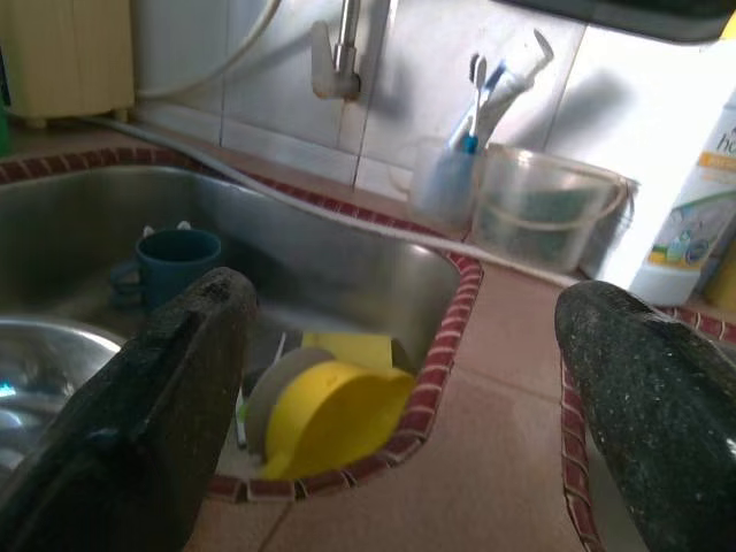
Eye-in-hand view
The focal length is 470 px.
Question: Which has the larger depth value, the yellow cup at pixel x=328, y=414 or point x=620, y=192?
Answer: Point x=620, y=192

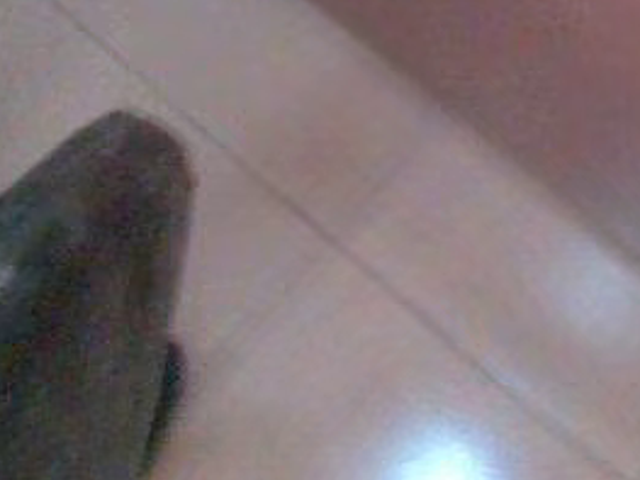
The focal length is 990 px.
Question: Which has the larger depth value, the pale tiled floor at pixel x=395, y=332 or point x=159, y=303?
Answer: The pale tiled floor at pixel x=395, y=332

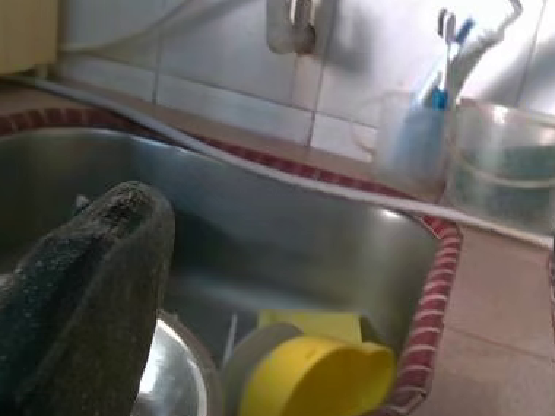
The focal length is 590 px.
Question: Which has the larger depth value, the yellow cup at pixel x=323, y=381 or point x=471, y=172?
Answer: Point x=471, y=172

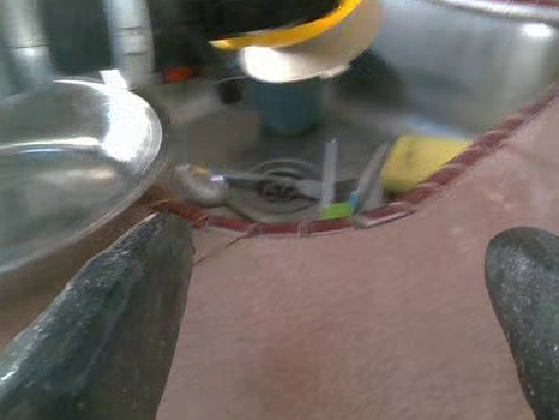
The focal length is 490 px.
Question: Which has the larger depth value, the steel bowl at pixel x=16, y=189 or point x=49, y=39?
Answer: The steel bowl at pixel x=16, y=189

